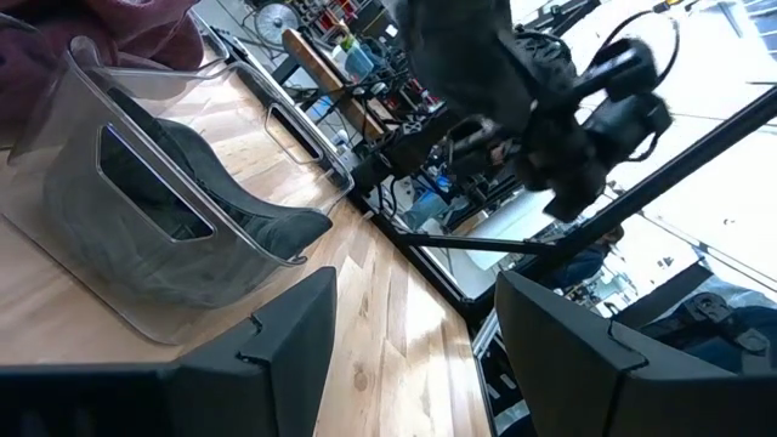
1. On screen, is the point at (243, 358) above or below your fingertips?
below
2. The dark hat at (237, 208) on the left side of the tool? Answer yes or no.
yes
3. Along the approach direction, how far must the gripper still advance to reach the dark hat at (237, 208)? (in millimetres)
268
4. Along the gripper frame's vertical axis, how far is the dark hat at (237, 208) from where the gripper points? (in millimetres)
62 down
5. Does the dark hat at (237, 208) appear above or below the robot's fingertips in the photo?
above
